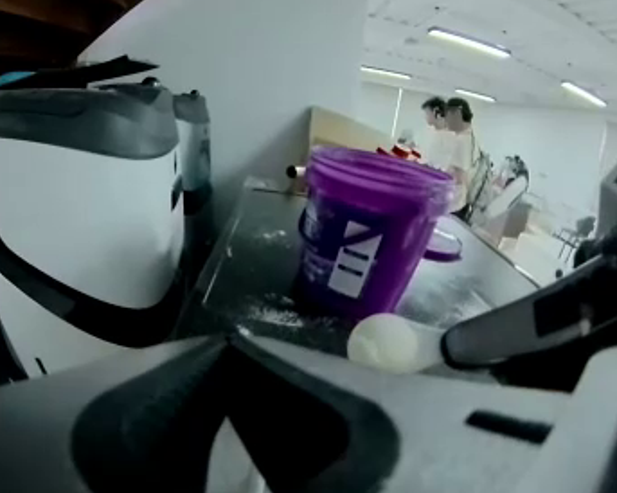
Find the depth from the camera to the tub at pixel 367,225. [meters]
Around 0.259 meters.
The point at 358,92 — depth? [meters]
Maybe 1.430 meters.
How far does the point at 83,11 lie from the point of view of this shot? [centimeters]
It's roughly 74.9 centimeters from the lens.
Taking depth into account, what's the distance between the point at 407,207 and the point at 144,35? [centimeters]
Looks like 163.4 centimeters.
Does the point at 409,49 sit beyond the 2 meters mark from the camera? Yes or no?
yes
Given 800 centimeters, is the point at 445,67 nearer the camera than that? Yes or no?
yes
